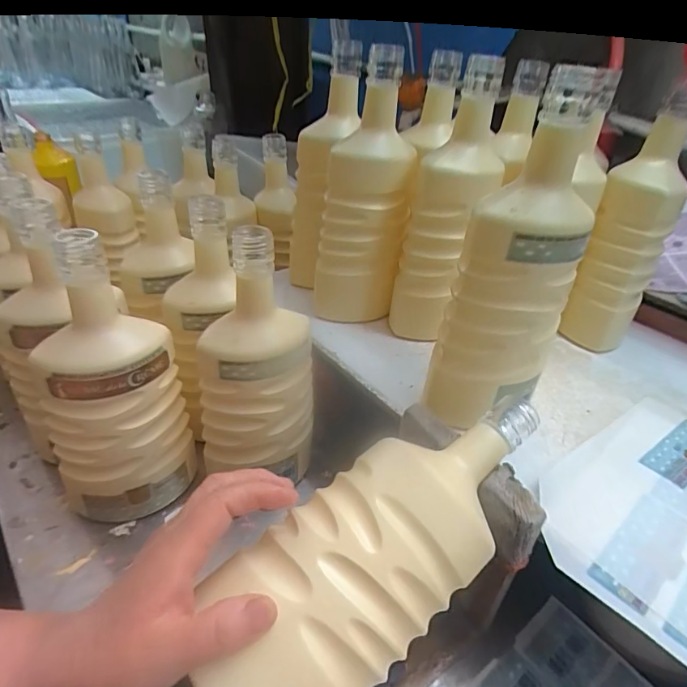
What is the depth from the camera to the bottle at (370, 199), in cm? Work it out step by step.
Opposite edges: (389, 44), (349, 323)
Physical span across the line of sight ~ 27.4 cm
Span in the image = sqrt((389 - 349)**2 + (323 - 44)**2) = 282 px
Focal length ~ 470 px
Depth = focal length * physical span / span in the image = 470 * 27.4 / 282 = 45.7 cm
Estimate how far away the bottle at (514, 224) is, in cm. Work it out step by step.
Opposite edges: (583, 66), (462, 429)
Physical span across the line of sight ~ 26.9 cm
Span in the image = sqrt((583 - 462)**2 + (429 - 66)**2) = 383 px
Depth = focal length * physical span / span in the image = 470 * 26.9 / 383 = 33.0 cm
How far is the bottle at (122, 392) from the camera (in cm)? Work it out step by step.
Opposite edges: (71, 228), (144, 517)
Physical span across the line of sight ~ 23.7 cm
Span in the image = sqrt((144 - 71)**2 + (517 - 228)**2) = 298 px
Depth = focal length * physical span / span in the image = 470 * 23.7 / 298 = 37.4 cm
